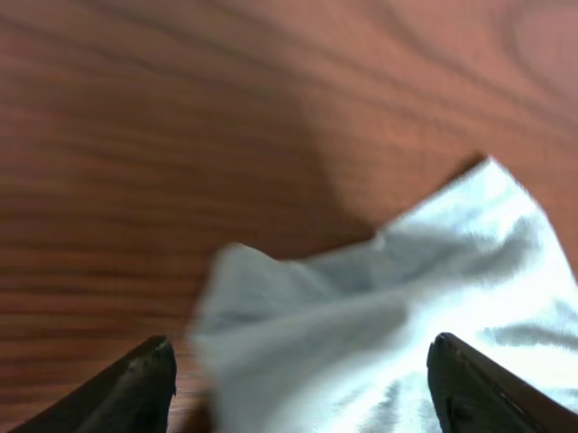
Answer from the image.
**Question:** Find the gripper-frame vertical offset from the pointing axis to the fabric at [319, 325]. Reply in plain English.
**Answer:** It's 2.1 cm down in the gripper's frame.

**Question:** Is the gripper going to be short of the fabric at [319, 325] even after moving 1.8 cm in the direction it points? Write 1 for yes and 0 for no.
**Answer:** 1

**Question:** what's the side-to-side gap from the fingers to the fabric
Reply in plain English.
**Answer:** Best guess: 0.6 cm right.

